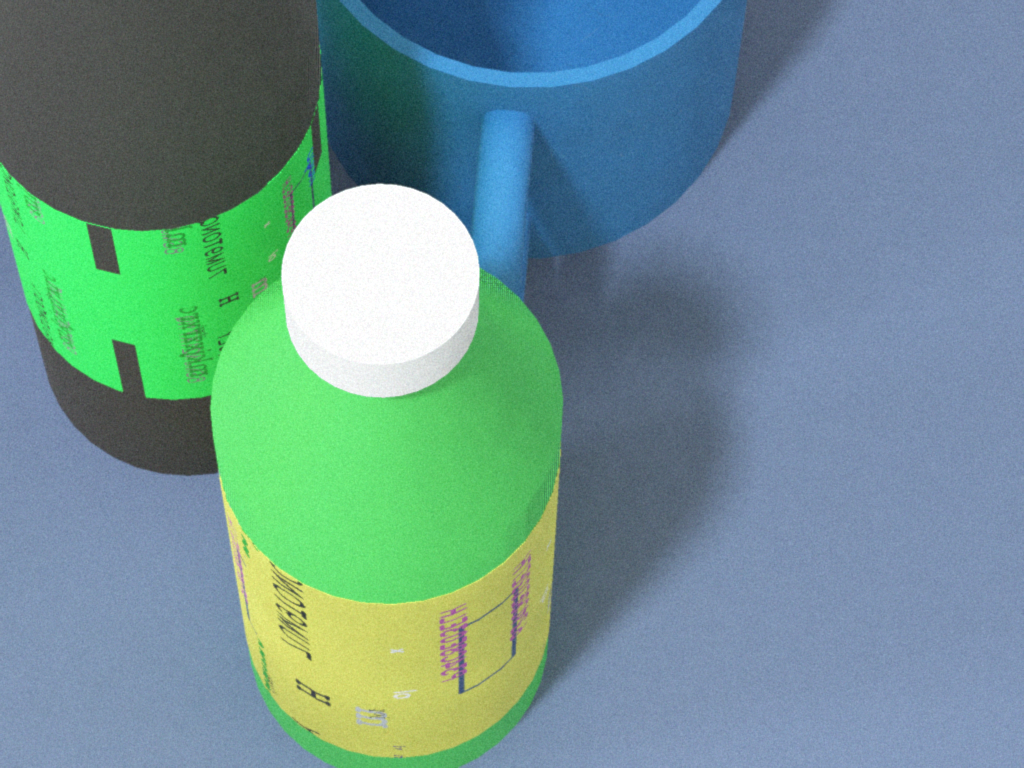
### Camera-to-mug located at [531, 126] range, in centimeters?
69.9 centimeters

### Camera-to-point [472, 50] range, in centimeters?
77.3 centimeters

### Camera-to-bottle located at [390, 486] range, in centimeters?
59.4 centimeters

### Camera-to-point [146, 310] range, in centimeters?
66.5 centimeters

